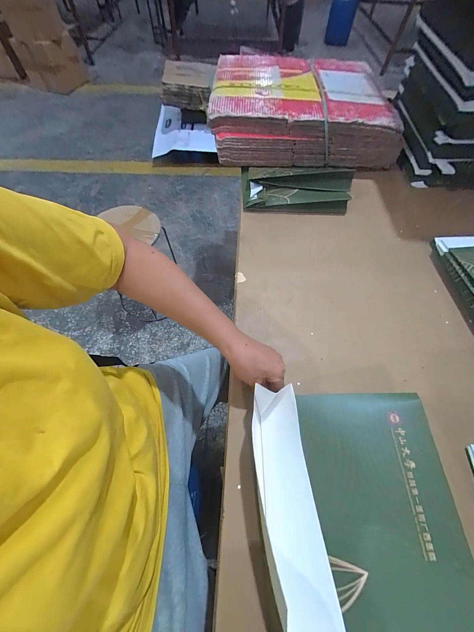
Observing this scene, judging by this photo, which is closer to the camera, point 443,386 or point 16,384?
point 16,384

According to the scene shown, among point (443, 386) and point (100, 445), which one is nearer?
point (100, 445)

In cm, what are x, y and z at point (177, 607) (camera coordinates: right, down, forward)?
(-7.9, 38.8, 33.1)

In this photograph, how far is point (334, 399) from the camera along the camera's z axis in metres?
0.386

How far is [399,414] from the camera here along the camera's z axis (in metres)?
0.355

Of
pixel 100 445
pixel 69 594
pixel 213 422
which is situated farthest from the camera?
pixel 213 422

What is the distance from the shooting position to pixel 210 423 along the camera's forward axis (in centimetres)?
102.5

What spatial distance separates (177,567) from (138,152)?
221.8cm

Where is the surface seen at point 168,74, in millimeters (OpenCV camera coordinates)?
(-460, -1615, 1664)

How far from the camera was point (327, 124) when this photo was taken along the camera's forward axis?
625 mm

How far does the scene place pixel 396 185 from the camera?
0.698m

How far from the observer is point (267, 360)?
1.172 feet

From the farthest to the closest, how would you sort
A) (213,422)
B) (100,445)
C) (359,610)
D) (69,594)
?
(213,422)
(359,610)
(100,445)
(69,594)

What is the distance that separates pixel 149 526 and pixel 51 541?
17.4cm

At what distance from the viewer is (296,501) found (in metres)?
0.325

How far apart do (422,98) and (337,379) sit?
796 mm

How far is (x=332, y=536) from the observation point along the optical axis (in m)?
0.305

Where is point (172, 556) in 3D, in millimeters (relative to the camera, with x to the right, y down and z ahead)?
(-92, 340, 351)

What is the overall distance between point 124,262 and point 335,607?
44.7 cm

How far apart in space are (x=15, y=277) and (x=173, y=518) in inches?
15.55

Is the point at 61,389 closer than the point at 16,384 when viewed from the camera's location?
No

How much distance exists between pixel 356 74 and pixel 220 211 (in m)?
1.022

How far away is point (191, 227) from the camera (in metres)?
1.562
